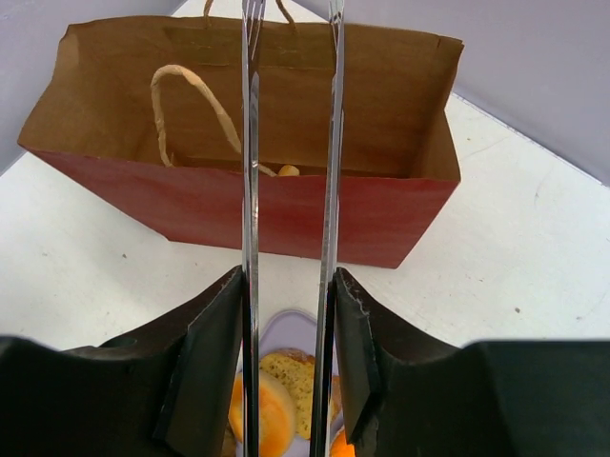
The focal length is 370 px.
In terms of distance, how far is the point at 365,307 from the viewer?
10.0cm

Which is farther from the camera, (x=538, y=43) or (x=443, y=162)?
(x=538, y=43)

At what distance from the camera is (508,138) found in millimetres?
534

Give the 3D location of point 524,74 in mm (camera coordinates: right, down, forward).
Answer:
(274, -199, 461)

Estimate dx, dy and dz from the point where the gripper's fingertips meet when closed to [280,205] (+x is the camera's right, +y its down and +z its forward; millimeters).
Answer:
(-14, -41, 162)

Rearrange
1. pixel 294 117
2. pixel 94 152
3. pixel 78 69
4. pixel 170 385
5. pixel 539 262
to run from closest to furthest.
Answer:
pixel 170 385, pixel 78 69, pixel 94 152, pixel 294 117, pixel 539 262

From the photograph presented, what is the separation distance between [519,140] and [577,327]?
0.263 meters

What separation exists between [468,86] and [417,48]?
12.01 inches

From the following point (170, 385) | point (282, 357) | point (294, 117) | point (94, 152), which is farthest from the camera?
point (282, 357)

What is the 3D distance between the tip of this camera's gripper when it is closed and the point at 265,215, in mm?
202

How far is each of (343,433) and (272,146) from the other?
33.7cm

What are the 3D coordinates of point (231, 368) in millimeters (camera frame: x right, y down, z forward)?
(-23, 43, 117)

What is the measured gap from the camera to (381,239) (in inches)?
14.62

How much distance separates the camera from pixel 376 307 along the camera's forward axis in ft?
0.332

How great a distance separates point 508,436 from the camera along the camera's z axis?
0.030 m

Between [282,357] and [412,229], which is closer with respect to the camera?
[412,229]

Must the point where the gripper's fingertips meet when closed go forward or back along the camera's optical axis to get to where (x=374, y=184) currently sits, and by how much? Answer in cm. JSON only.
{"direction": "forward", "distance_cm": 10.3}

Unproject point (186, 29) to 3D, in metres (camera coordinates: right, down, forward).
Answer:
(-0.098, -0.169, 0.306)

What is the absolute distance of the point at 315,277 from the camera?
1.632 feet

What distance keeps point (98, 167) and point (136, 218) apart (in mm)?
147

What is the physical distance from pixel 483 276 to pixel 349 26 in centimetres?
35.6

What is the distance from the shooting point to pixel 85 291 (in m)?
0.513

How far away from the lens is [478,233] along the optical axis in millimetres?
500

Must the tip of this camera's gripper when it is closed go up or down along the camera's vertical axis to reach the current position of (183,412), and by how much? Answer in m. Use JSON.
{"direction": "down", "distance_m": 0.019}

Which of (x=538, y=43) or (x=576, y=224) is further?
(x=576, y=224)

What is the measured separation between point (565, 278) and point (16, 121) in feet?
2.713

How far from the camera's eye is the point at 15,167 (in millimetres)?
577
